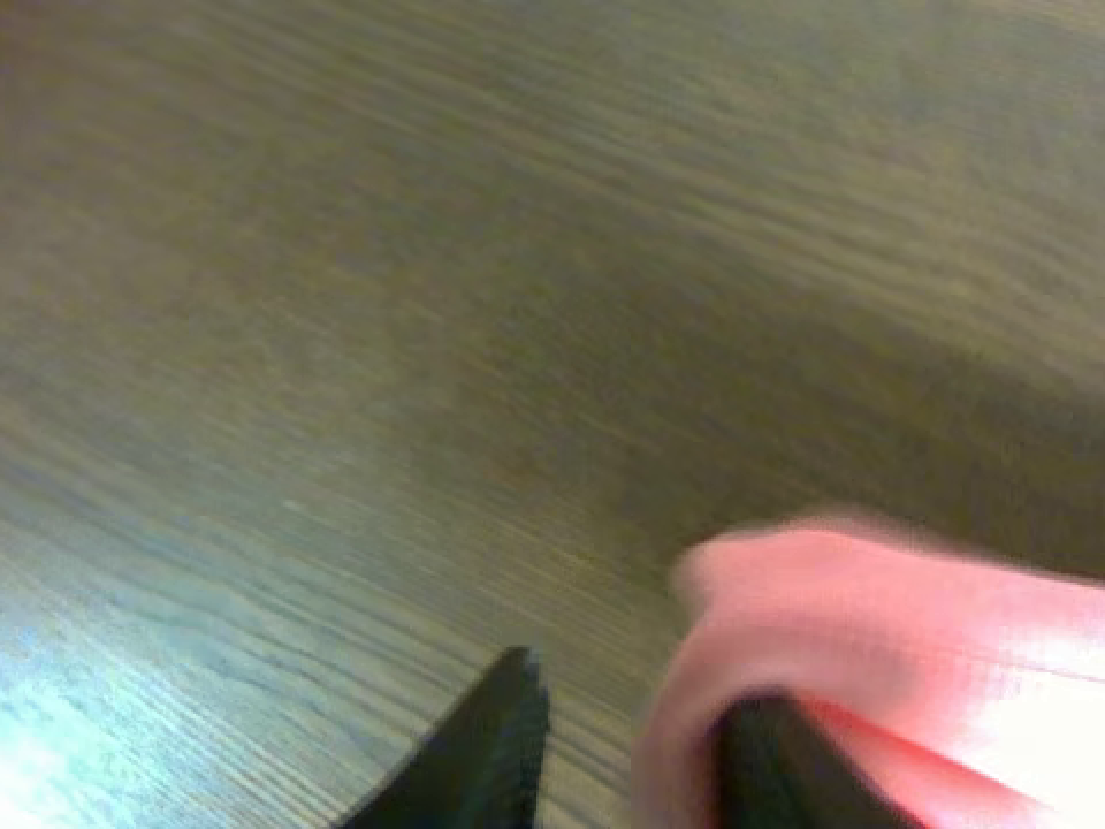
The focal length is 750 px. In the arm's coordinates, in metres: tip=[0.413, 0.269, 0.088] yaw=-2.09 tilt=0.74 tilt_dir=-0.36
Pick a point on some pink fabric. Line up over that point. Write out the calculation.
Pink fabric: pixel (1037, 701)
Going straight down, the gripper lands at: (680, 664)
Error right in the image ≈ 0.079 m
Error up in the image ≈ -0.005 m
Image right, in the arm's axes = (cos(yaw), sin(yaw)) = (cos(-2.09), sin(-2.09)) = (-0.496, -0.868)
Image up, in the arm's axes = (-sin(yaw), cos(yaw)) = (0.868, -0.496)
Move = error right · image right + error up · image up = 0.079 · (-0.496, -0.868) + (-0.005) · (0.868, -0.496) = (-0.044, -0.066) m
Target = tip + move = (0.413, 0.269) + (-0.044, -0.066) = (0.369, 0.203) m
Distance to move = √((-0.044)² + (-0.066)²) = 0.079 m
Already lined up (within 0.02 m)? 0.079 ≥ 0.02, so no
